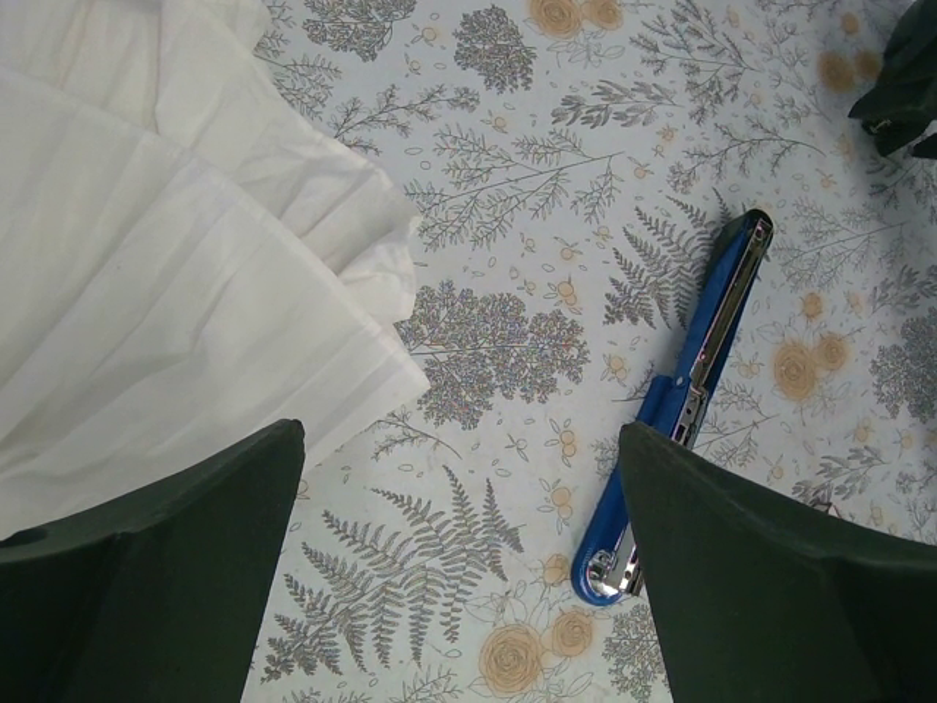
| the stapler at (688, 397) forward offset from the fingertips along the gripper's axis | 13 centimeters |
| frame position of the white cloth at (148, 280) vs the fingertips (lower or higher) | higher |
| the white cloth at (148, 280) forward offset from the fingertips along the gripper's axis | 12 centimeters |
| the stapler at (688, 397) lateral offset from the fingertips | 14 centimeters right |
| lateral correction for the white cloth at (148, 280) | 15 centimeters left |
